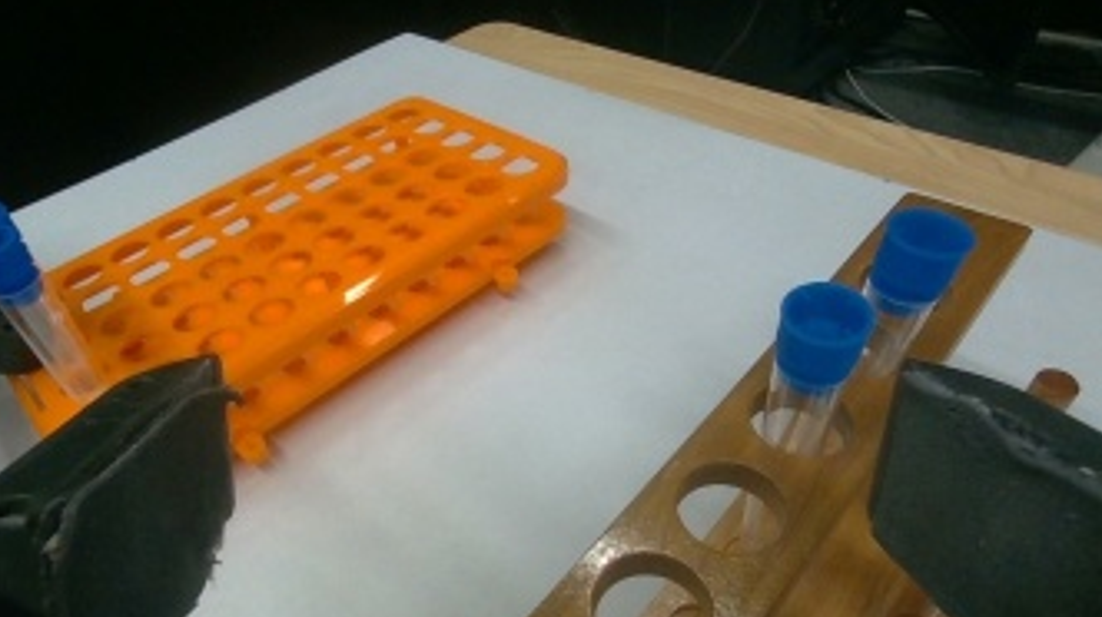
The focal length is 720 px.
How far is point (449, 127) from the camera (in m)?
0.371
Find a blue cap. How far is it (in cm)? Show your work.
Location: (828, 313)
Endpoints: (826, 283), (826, 386)
Size in pixels = 386 - 283 = 103 px
Actual size ≈ 2.0 cm
Distance from the camera = focal length × actual size / size in pixels = 720 × 2.0 / 103 = 14.0 cm
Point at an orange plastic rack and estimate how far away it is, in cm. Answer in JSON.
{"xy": [310, 260], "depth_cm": 30.2}
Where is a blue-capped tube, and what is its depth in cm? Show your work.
Location: (931, 240)
Endpoints: (869, 270), (931, 309)
Size in pixels = √((931 - 869)² + (309 - 270)²) = 73 px
Actual size ≈ 1.5 cm
Distance from the camera = focal length × actual size / size in pixels = 720 × 1.5 / 73 = 14.8 cm
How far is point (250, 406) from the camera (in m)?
0.281
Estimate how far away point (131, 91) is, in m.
1.043
